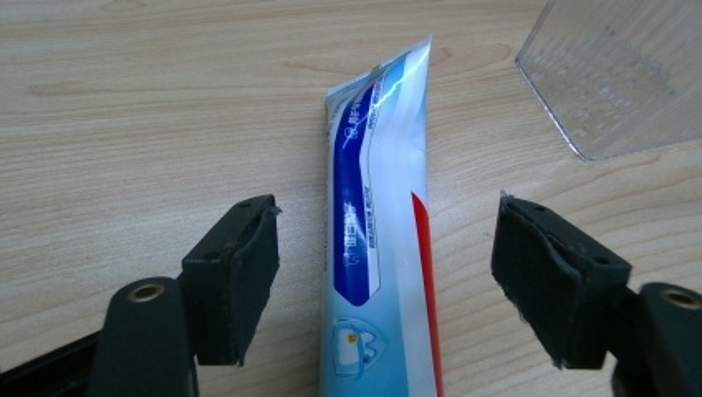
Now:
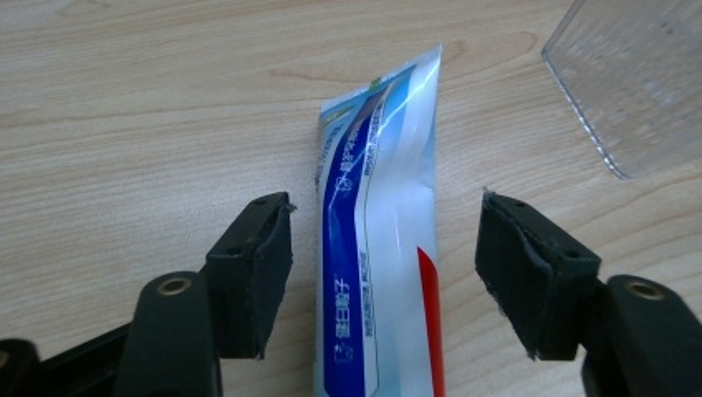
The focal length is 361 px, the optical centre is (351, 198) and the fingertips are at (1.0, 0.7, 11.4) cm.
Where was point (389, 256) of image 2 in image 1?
[388, 194]
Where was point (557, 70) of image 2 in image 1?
[528, 74]
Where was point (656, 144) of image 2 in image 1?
[613, 135]
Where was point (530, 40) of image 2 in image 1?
[505, 51]
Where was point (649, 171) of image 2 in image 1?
[607, 155]
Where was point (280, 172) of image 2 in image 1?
[291, 142]
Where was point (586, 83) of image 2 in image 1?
[552, 86]
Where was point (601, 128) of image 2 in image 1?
[567, 122]
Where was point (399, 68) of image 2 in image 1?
[396, 55]
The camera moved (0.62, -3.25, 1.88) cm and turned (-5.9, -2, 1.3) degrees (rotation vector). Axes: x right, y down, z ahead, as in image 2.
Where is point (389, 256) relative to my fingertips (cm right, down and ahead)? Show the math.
Match in image 1: (388, 194)
Lens distortion: small
Without the rotation = (388, 194) rotated by (5.9, 2, -1.3) degrees = (401, 156)
Shift in y = 156 - 256 = -100 px
Pixels from centre = 156 - 198 = -42 px
Depth = (focal length * move down - pixels from centre * move ahead) / shift = (361 * (-3.25) - (-42) * 1.88) / (-100) = (-1173.25 - (-78.96)) / (-100) = -1094.29 / (-100) = 10.9 cm
Right of the camera = (x - centre x) * depth / focal length = (389 - 351) * 10.9 / 361 = 1.1 cm
Down from the camera = (y - centre y) * depth / focal length = (256 - 198) * 10.9 / 361 = 1.8 cm
From the fingertips = (right, down, depth) - fingertips = (1.1, 1.8, 10.9) - (1.0, 0.7, 11.4) = (0.1, 1.1, -0.5) cm
If I closed now, would that point be between the fingertips? yes
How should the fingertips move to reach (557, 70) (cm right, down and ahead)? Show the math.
Match in image 1: (528, 74)
Lens distortion: small
Without the rotation = (528, 74) rotated by (5.9, 2, -1.3) degrees = (549, 24)
Shift in y = 24 - 70 = -46 px
Pixels from centre = 24 - 198 = -174 px
Depth = (focal length * move down - pixels from centre * move ahead) / shift = (361 * (-3.25) - (-174) * 1.88) / (-46) = (-1173.25 - (-327.12)) / (-46) = -846.13 / (-46) = 18.4 cm
Right of the camera ~ 10.7 cm
Down from the camera ~ -6.6 cm
From the fingertips = (right, down, depth) - fingertips = (10.7, -6.6, 18.4) - (1.0, 0.7, 11.4) = (9.7, -7.3, 7.0) cm
If I closed now, would that point be between the fingertips? no
